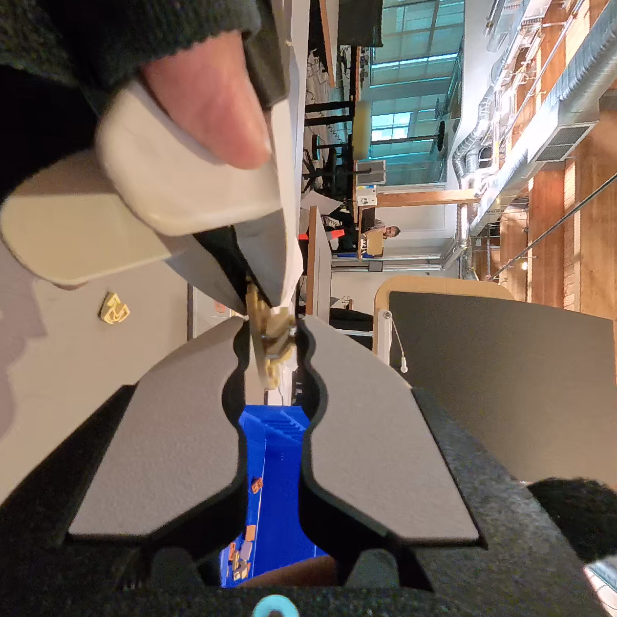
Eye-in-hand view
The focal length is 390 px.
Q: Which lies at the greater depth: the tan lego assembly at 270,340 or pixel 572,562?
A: the tan lego assembly at 270,340
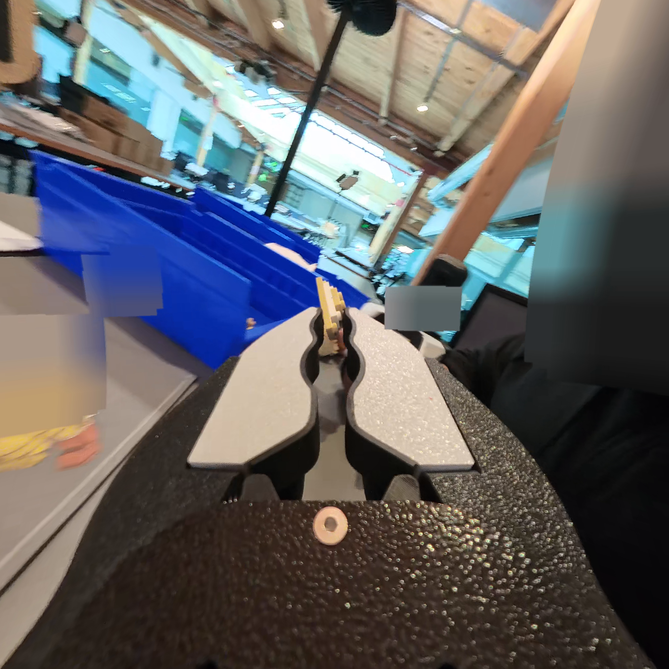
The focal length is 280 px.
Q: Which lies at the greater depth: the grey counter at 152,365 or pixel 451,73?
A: pixel 451,73
